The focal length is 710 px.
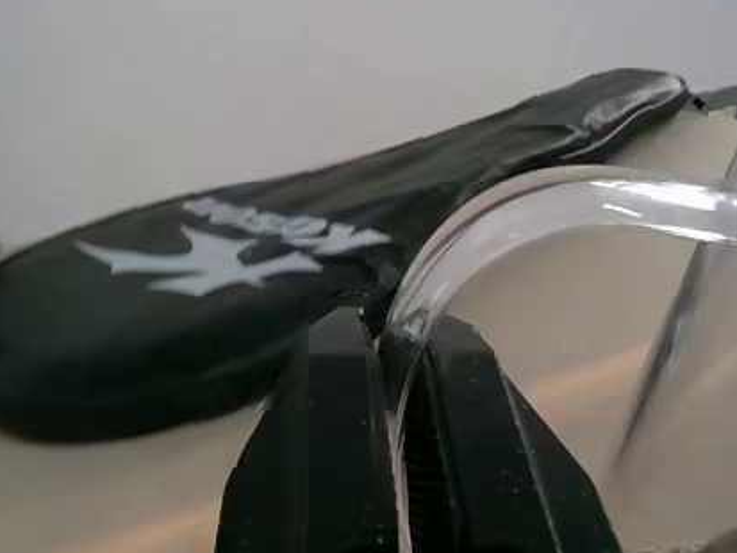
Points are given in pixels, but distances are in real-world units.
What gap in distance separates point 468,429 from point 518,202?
2.8cm

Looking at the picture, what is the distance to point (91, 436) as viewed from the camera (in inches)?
10.61

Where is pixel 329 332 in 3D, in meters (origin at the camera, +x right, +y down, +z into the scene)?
(-0.005, 0.006, 0.081)

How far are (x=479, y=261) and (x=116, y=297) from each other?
0.922ft

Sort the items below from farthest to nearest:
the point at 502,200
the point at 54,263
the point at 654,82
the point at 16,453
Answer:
the point at 654,82
the point at 54,263
the point at 16,453
the point at 502,200

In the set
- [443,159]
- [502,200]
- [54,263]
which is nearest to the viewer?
[502,200]

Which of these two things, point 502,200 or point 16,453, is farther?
point 16,453

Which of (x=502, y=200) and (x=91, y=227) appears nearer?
(x=502, y=200)

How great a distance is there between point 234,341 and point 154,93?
48.2 cm

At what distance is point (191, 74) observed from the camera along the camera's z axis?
71.1cm

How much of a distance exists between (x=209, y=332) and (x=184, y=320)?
15 mm

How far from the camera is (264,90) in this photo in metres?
0.755

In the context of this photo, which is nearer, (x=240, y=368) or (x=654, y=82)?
(x=240, y=368)

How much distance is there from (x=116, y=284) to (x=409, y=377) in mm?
295

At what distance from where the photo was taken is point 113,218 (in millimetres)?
442

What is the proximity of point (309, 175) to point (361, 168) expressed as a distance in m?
0.037

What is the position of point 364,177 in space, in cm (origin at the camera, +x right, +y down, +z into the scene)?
(-0.3, -6.6, 47.2)

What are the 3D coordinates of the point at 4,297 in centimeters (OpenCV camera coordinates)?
(-18.3, 1.0, 34.3)

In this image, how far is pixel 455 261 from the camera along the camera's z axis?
0.086m

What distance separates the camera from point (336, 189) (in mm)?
450

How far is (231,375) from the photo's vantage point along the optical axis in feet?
0.926

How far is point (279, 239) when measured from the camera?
0.380 meters

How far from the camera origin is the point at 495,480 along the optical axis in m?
0.065
